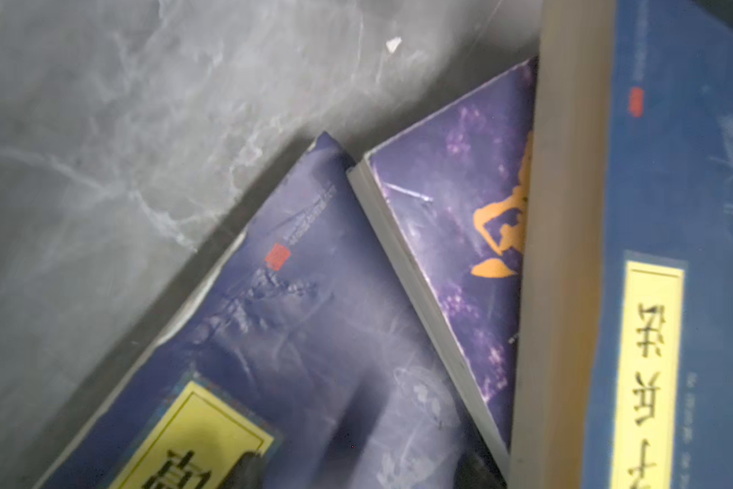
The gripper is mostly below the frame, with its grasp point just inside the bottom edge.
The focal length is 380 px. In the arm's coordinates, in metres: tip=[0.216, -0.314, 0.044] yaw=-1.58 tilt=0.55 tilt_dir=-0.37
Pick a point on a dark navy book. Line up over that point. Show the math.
Dark navy book: at (294, 369)
Where the gripper would land: (340, 434)
Gap right in the picture ≈ -0.014 m
Gap up in the picture ≈ 0.021 m
Picture right, in the arm's axes = (cos(yaw), sin(yaw)) = (cos(-1.58), sin(-1.58)) = (-0.009, -1.000)
Picture up, in the arm's axes = (-sin(yaw), cos(yaw)) = (1.000, -0.009)
Move = gap right · picture right + gap up · picture up = -0.014 · (-0.009, -1.000) + 0.021 · (1.000, -0.009) = (0.021, 0.014) m
New position = tip + move = (0.216, -0.314) + (0.021, 0.014) = (0.237, -0.300) m
Length of the move = √(0.021² + 0.014²) = 0.025 m
Already lined up (within 0.02 m)? 0.025 ≥ 0.02, so no
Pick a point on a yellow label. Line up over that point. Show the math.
Yellow label: at (182, 462)
Where the gripper would land: (340, 434)
Gap right in the picture ≈ -0.045 m
Gap up in the picture ≈ 0.000 m
Picture right, in the arm's axes = (cos(yaw), sin(yaw)) = (cos(-1.58), sin(-1.58)) = (-0.009, -1.000)
Picture up, in the arm's axes = (-sin(yaw), cos(yaw)) = (1.000, -0.009)
Move = gap right · picture right + gap up · picture up = -0.045 · (-0.009, -1.000) + 0.000 · (1.000, -0.009) = (0.000, 0.045) m
New position = tip + move = (0.216, -0.314) + (0.000, 0.045) = (0.216, -0.269) m
Length of the move = √(0.000² + 0.045²) = 0.045 m
Already lined up (within 0.02 m)? 0.045 ≥ 0.02, so no
